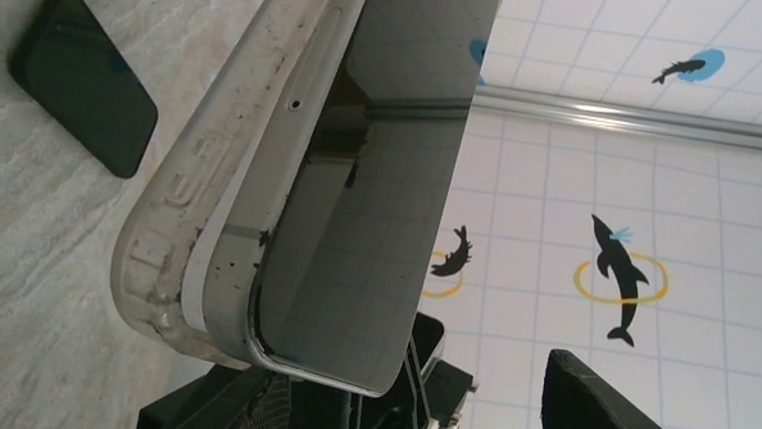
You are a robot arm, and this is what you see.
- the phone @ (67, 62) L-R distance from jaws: 0.230 m left
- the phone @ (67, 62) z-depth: 0.331 m
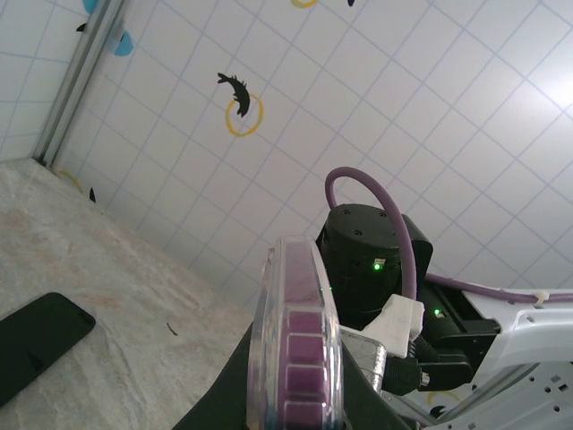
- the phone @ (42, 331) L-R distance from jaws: 0.286 m left
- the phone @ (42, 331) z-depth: 0.405 m
